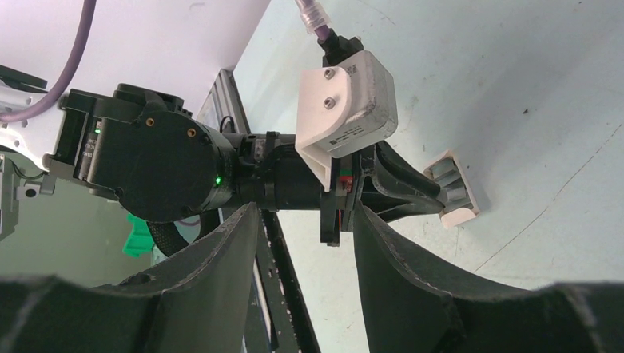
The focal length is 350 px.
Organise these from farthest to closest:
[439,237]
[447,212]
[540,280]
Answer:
[439,237] > [447,212] > [540,280]

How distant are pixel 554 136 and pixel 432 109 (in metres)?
0.115

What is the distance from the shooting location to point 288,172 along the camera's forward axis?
230 mm

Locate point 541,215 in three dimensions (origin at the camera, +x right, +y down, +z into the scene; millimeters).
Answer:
(168, 28, 253)

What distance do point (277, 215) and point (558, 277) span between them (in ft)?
1.213

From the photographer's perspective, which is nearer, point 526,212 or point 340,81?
point 340,81

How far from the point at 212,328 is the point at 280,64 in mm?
605

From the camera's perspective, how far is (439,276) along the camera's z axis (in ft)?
0.247

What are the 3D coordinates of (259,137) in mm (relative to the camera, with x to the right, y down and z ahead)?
(-38, -28, 245)

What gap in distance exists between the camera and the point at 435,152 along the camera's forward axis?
1.094 ft

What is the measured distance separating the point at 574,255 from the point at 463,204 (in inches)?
3.17

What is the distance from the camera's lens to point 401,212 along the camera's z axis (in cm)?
28.7

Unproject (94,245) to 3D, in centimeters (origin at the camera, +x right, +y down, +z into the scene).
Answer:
(-99.3, 31.5, 155.4)

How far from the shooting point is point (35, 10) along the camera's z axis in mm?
670

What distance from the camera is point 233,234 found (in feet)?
0.340

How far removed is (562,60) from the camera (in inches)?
10.29

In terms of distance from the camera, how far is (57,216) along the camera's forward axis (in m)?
1.435

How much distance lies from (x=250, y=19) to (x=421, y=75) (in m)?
0.583

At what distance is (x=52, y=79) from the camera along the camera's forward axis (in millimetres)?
767

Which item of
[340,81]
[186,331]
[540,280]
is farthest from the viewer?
[540,280]

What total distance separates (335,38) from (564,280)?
0.725ft

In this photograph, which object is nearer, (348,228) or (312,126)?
(312,126)

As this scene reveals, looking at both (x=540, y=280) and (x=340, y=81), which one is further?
(x=540, y=280)
